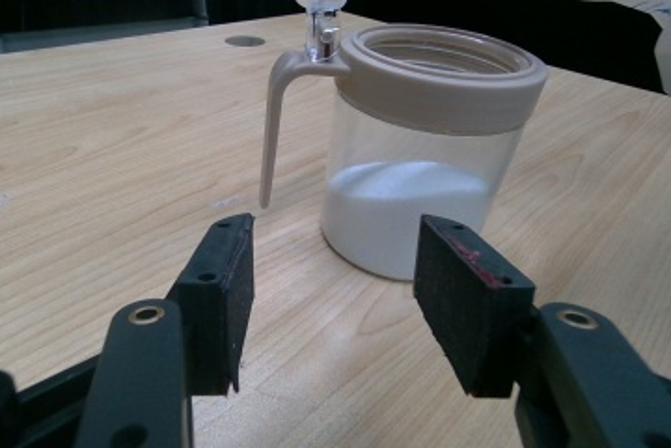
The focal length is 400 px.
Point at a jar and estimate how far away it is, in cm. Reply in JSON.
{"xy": [424, 157], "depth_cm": 14.9}
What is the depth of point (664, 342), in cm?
16.5
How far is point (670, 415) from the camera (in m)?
0.048
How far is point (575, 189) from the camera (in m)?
0.259
